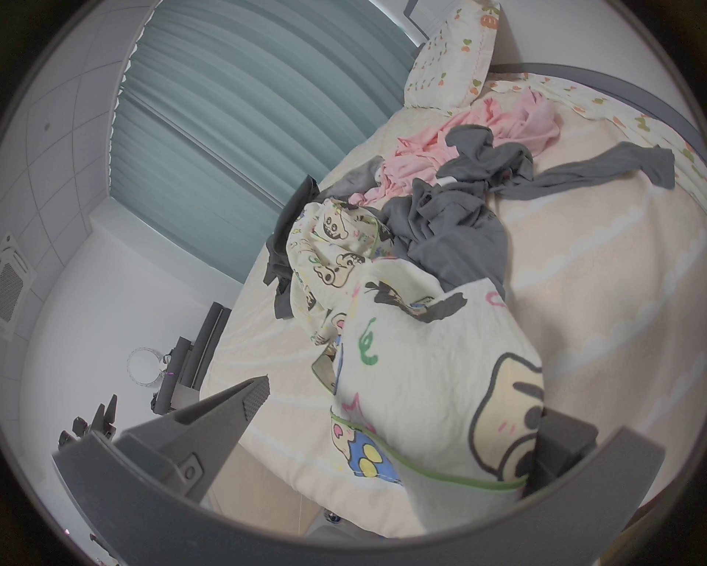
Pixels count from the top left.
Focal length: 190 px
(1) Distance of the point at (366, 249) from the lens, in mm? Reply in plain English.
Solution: From the viewpoint of this photo, the point at (366, 249) is 241 millimetres away.
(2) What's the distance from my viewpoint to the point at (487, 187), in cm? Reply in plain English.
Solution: The z-distance from the camera to the point at (487, 187) is 17.9 centimetres.
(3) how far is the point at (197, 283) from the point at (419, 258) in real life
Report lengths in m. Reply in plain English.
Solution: The segment joining the point at (419, 258) and the point at (197, 283) has a length of 3.026 metres.
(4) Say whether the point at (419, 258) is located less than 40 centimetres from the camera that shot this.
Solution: yes
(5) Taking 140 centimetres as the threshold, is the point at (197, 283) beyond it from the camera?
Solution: yes
